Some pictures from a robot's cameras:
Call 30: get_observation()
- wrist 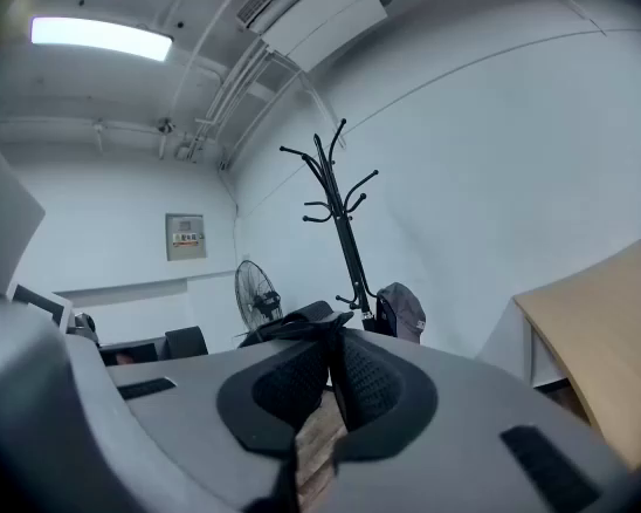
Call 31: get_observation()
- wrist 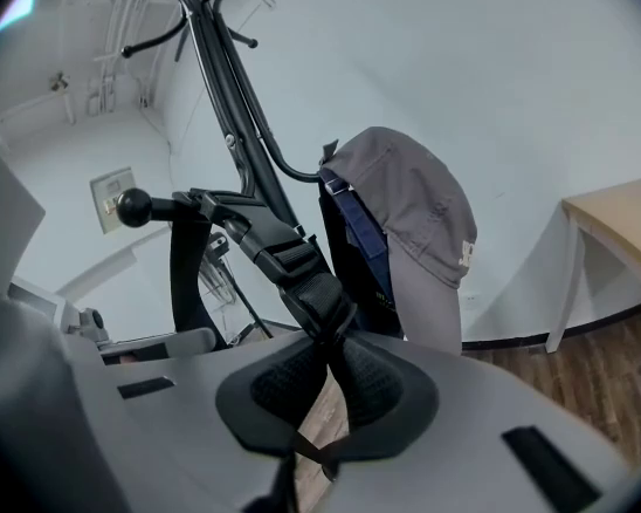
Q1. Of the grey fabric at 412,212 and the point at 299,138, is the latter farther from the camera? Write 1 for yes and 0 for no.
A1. 1

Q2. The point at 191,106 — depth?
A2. 101.9 cm

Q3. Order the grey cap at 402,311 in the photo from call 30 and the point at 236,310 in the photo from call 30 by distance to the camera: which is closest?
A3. the grey cap at 402,311 in the photo from call 30

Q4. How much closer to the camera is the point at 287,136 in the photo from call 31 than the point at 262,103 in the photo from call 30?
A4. 96.6 cm

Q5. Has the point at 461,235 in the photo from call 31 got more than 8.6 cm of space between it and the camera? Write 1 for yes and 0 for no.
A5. 1

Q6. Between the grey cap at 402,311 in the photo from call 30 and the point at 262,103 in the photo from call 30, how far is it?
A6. 256.9 cm

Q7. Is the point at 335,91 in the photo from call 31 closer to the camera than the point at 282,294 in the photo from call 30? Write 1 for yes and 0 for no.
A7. 1

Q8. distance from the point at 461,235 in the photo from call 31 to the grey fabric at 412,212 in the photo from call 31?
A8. 5.8 cm

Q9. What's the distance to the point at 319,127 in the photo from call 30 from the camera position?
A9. 140.1 cm

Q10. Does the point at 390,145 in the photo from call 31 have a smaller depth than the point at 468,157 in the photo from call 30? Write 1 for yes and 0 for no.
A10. 1

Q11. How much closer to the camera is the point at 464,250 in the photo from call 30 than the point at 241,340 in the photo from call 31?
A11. 146.6 cm

